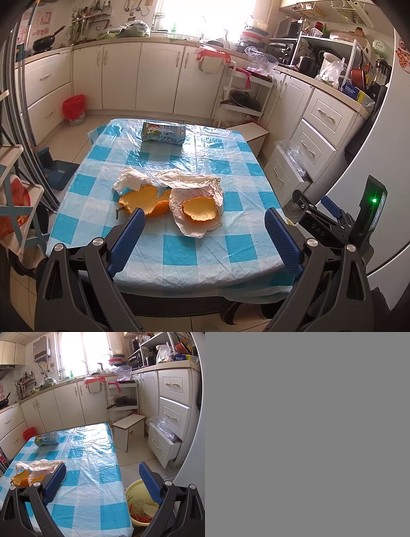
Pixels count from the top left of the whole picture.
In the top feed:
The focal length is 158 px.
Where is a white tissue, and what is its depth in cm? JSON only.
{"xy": [131, 179], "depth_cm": 26.9}
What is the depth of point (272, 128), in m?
1.118
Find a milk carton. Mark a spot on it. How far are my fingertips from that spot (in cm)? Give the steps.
Where the fingertips would meet: at (203, 207), depth ≈ 13.1 cm
Milk carton: at (164, 132), depth ≈ 41.5 cm
Ahead = object depth - fingertip depth = 41.5 - 13.1 = 28.4 cm
Right of the fingertips ≈ -10.7 cm
Down from the fingertips ≈ -12.6 cm
Straight-line distance = √(ahead² + right² + down²) = √(28.4² + (-10.7)² + (-12.6)²) = 32.9 cm
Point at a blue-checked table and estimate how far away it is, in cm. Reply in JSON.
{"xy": [179, 250], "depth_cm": 23.3}
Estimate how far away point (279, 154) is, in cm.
89.0
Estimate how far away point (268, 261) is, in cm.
23.7
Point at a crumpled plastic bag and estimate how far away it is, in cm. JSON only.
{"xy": [197, 186], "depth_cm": 31.5}
